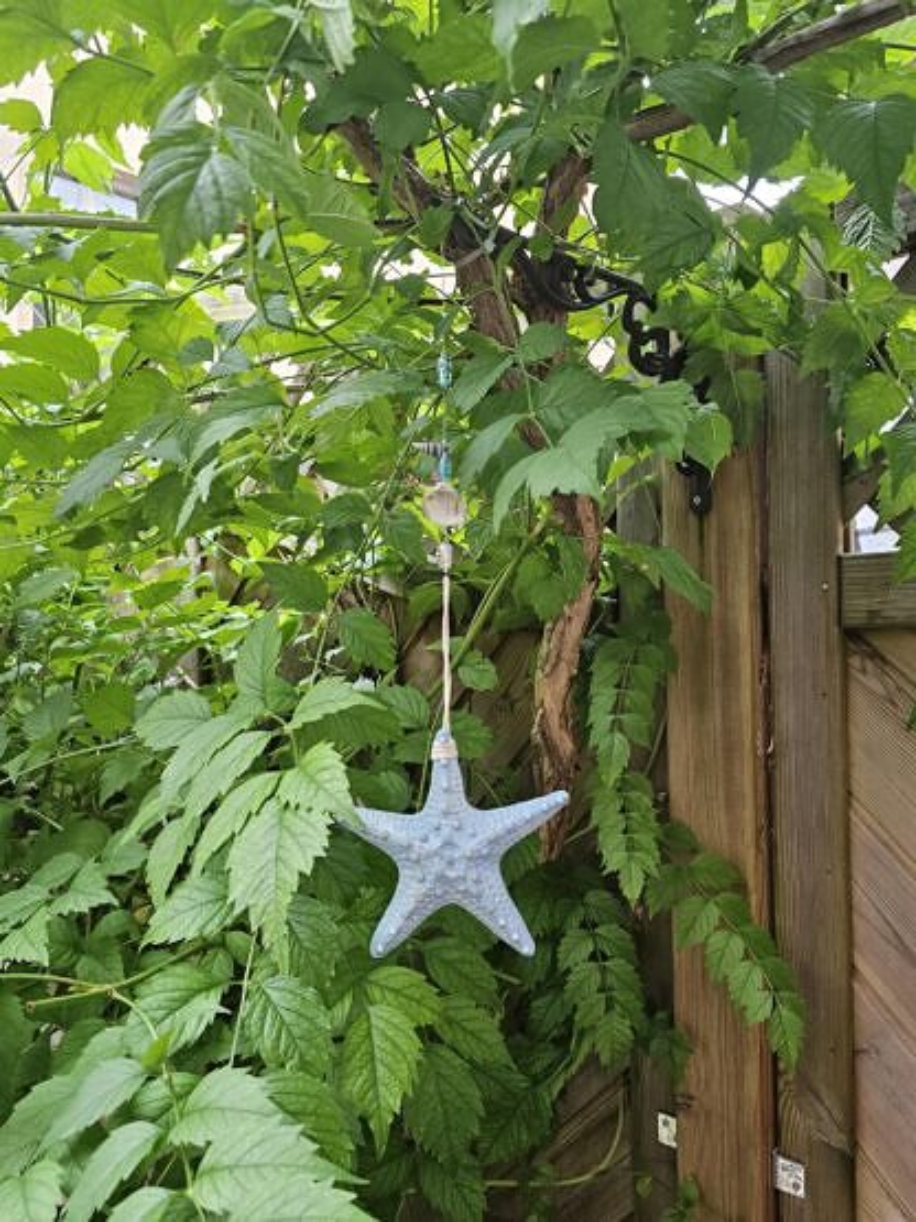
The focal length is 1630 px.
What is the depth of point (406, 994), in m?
1.209
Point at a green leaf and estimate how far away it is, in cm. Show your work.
Location: (254, 1157)
Edges: (190, 1095), (355, 1220)
Size in pixels = sqrt((355 - 190)^2 + (1220 - 1095)^2) = 207 px
Real size: about 12.3 cm
Depth = focal length * real size / size in pixels = 1630 * 12.3 / 207 = 96.9 cm
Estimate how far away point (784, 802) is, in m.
1.455
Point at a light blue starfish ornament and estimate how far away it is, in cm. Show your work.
Location: (452, 855)
Edges: (386, 954), (454, 743)
Size in pixels = sqrt((454 - 386)^2 + (954 - 743)^2) = 222 px
Real size: about 16.1 cm
Depth = focal length * real size / size in pixels = 1630 * 16.1 / 222 = 118.2 cm
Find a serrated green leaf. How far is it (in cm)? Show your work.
Location: (276, 859)
Edges: (254, 923), (322, 745)
Size in pixels = sqrt((322 - 254)^2 + (923 - 745)^2) = 191 px
Real size: about 12.3 cm
Depth = focal length * real size / size in pixels = 1630 * 12.3 / 191 = 105.0 cm
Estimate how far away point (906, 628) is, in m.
1.372
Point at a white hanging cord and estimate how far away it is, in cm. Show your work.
Location: (445, 520)
Edges: (441, 353), (450, 749)
Size in pixels = sqrt((450 - 441)^2 + (749 - 353)^2) = 396 px
Real size: about 29.4 cm
Depth = focal length * real size / size in pixels = 1630 * 29.4 / 396 = 121.0 cm
